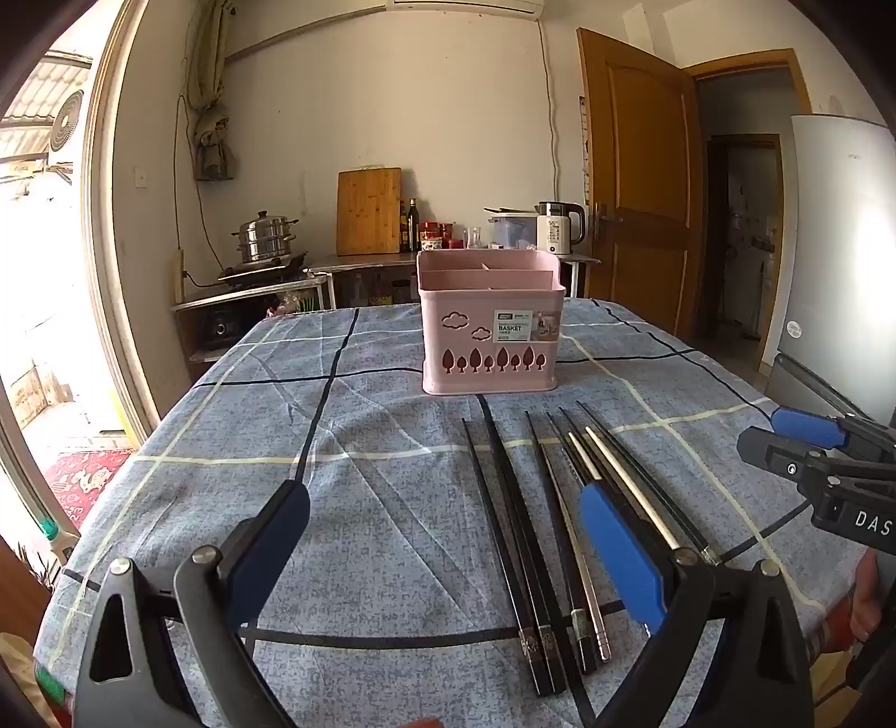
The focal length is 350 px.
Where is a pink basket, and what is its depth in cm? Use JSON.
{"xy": [493, 307], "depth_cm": 32.0}
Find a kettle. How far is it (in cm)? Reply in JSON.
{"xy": [555, 223], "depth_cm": 121.7}
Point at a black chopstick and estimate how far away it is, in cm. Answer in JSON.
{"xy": [521, 607], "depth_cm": 15.0}
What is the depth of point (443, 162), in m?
1.442
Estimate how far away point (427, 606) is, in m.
0.153
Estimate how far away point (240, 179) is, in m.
1.306
